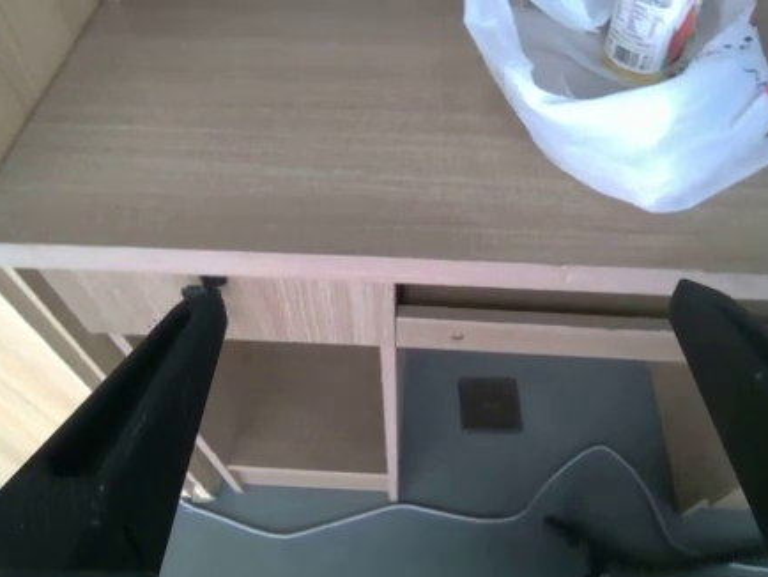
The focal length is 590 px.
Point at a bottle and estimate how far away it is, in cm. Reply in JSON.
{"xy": [652, 27], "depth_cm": 46.3}
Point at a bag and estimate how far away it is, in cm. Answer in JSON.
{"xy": [660, 142], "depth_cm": 36.9}
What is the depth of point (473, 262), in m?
0.400
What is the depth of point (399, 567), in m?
0.951
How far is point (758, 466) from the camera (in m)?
0.097
